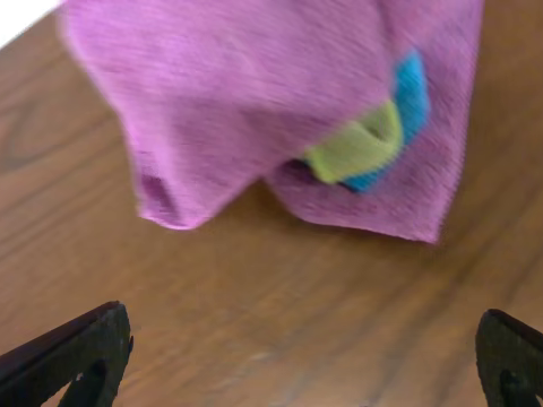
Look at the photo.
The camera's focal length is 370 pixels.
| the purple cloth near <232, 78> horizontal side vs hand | Left |
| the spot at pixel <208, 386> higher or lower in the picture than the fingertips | Lower |
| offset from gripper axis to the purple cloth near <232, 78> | 1.0 in to the left, 2.2 in up |
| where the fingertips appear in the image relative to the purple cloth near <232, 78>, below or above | Below |
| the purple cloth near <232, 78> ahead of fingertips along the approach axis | 2.7 in |
